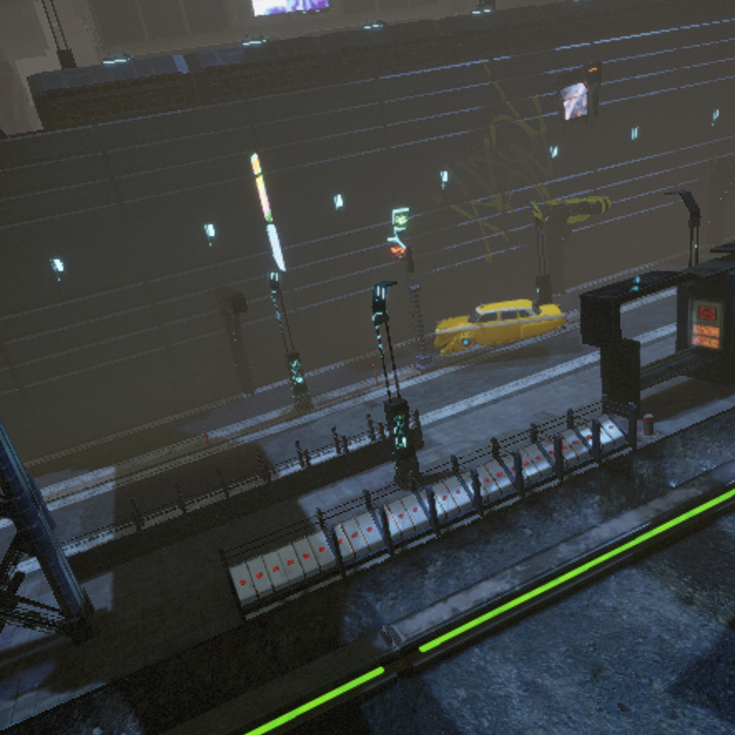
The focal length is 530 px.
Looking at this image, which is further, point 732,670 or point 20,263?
point 20,263

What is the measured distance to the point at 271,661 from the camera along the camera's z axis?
34.3 ft

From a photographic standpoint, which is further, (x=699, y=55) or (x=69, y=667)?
(x=699, y=55)

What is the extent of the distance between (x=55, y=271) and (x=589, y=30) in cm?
2816

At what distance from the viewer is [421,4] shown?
39866 millimetres

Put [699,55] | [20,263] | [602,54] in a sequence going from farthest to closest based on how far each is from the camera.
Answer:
[699,55], [602,54], [20,263]

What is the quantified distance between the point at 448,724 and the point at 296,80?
2385 cm

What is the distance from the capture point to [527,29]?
2735 cm

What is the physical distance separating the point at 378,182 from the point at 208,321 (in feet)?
33.5

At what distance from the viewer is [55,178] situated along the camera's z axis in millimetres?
19706

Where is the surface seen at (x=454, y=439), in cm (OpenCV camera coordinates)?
(264, 229, 1658)

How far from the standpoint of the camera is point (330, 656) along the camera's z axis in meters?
9.93

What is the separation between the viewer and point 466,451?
15.8 metres

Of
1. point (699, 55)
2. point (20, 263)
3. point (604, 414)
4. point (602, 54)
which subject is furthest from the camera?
point (699, 55)

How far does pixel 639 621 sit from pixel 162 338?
19602 mm

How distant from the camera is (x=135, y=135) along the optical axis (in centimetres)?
2056

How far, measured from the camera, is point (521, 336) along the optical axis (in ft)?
71.5

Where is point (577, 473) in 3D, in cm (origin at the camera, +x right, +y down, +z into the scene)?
(526, 271, 1372)

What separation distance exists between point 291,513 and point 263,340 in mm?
11993

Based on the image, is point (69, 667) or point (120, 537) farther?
point (120, 537)

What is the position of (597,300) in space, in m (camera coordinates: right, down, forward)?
(6.09, -1.75, 14.83)

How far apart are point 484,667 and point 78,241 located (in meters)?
20.3

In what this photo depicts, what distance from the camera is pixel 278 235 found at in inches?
942
